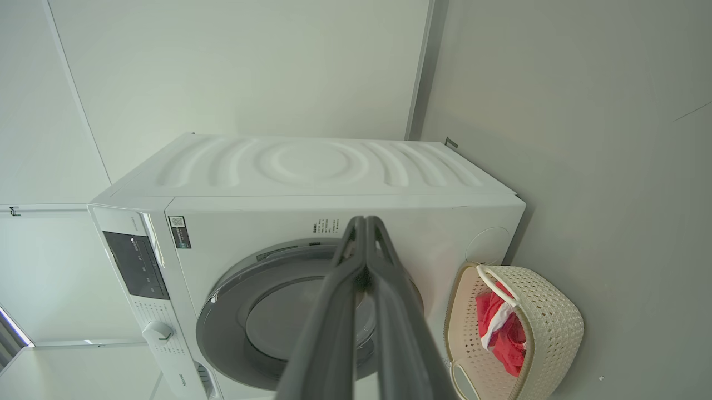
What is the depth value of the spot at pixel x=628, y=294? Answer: 38.2 centimetres.
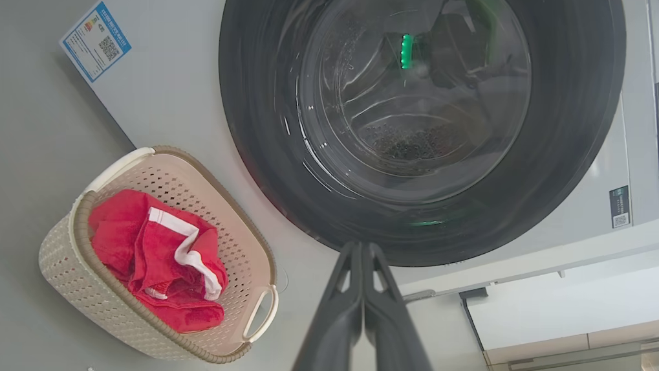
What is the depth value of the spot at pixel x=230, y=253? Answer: 47.5 centimetres.
